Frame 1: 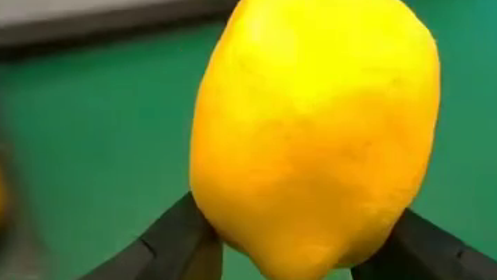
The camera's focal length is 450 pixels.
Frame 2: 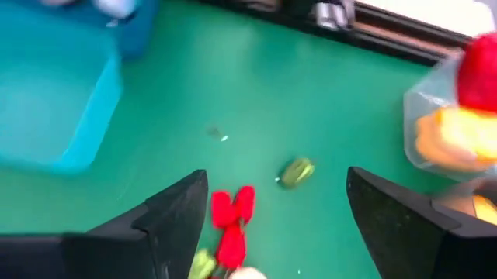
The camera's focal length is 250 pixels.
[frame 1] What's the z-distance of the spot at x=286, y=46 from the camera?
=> 2.9 inches
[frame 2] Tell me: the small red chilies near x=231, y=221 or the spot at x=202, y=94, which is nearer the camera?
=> the small red chilies near x=231, y=221
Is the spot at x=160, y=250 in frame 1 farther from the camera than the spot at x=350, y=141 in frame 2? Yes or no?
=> no
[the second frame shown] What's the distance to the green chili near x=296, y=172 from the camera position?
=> 11.0 inches
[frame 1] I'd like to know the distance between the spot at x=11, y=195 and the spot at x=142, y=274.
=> 8.7 inches
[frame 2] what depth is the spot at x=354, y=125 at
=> 13.3 inches
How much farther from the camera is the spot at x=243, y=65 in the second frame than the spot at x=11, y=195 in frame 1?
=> 3.0 inches
